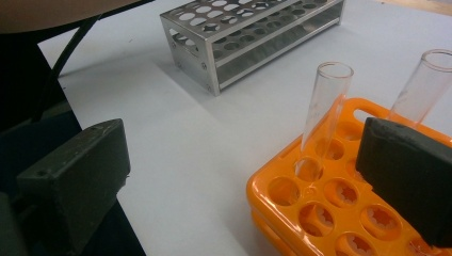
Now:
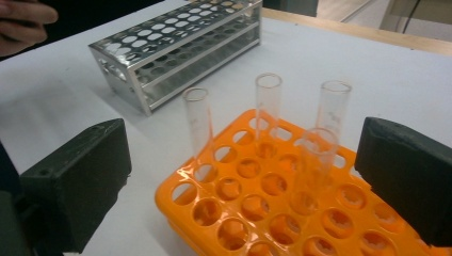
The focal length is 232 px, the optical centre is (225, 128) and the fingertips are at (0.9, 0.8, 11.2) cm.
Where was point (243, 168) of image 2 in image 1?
[351, 168]
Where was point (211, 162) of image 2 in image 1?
[313, 155]
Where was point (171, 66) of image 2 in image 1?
[246, 42]
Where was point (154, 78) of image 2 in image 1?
[228, 54]
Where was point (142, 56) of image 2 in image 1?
[219, 27]
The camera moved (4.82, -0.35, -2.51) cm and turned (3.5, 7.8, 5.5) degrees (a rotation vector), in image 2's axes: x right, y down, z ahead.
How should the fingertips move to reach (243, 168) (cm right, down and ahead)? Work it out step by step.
Same point in image 1: (351, 168)
Lens distortion: small
Without the rotation = (351, 168) rotated by (-3.5, -7.8, -5.5) degrees = (317, 170)
Parallax in x = 317 - 243 = 74 px
Pixels from centre = 317 - 225 = 92 px
Depth = (focal length * move right - pixels from centre * move ahead) / parallax = (232 * 4.82 - 92 * (-2.51)) / 74 = (1118.24 - (-230.92)) / 74 = 1349.16 / 74 = 18.2 cm
Right of the camera = (x - centre x) * depth / focal length = (243 - 225) * 18.2 / 232 = 1.4 cm
Down from the camera = (y - centre y) * depth / focal length = (168 - 128) * 18.2 / 232 = 3.1 cm
From the fingertips = (right, down, depth) - fingertips = (1.4, 3.1, 18.2) - (0.9, 0.8, 11.2) = (0.5, 2.3, 7.0) cm
Between the fingers? no
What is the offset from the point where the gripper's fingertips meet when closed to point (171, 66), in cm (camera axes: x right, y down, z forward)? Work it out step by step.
Same point in image 1: (246, 42)
Lens distortion: small
Without the rotation = (246, 42) rotated by (-3.5, -7.8, -5.5) degrees = (207, 58)
Parallax in x = 207 - 171 = 36 px
Pixels from centre = 207 - 225 = -18 px
Depth = (focal length * move right - pixels from centre * move ahead) / parallax = (232 * 4.82 - (-18) * (-2.51)) / 36 = (1118.24 - 45.18) / 36 = 1073.06 / 36 = 29.8 cm
Right of the camera = (x - centre x) * depth / focal length = (171 - 225) * 29.8 / 232 = -6.9 cm
Down from the camera = (y - centre y) * depth / focal length = (66 - 128) * 29.8 / 232 = -8.0 cm
From the fingertips = (right, down, depth) - fingertips = (-6.9, -8.0, 29.8) - (0.9, 0.8, 11.2) = (-7.8, -8.8, 18.6) cm
Between the fingers? no
